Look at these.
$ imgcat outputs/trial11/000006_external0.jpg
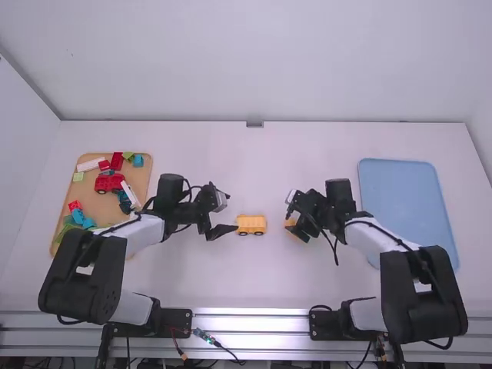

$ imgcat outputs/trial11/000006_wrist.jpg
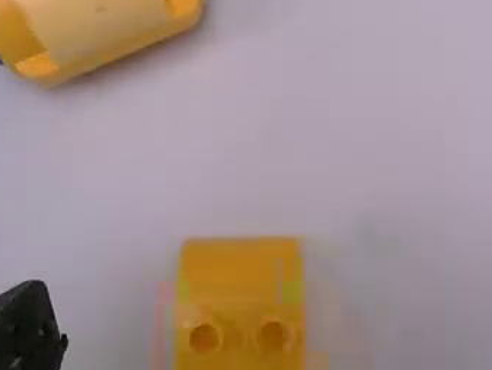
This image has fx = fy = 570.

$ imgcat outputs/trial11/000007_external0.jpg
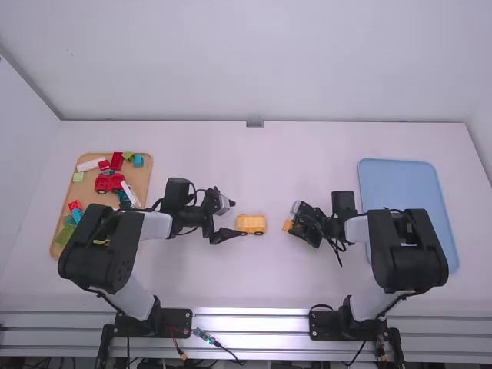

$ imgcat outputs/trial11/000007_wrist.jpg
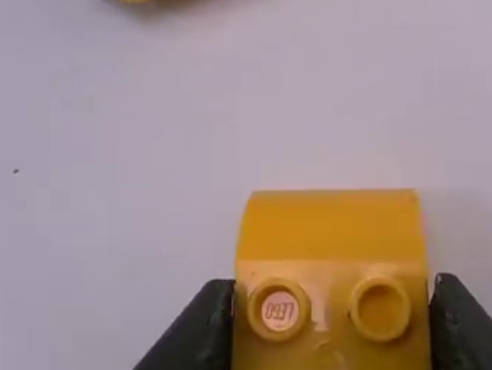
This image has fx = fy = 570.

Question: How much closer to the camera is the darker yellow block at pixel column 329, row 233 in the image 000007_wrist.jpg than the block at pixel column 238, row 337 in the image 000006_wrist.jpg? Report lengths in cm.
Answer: 4.2 centimetres

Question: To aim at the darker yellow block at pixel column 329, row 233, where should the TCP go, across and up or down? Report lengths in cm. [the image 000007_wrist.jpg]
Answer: 0.1 centimetres left; 1.6 centimetres up

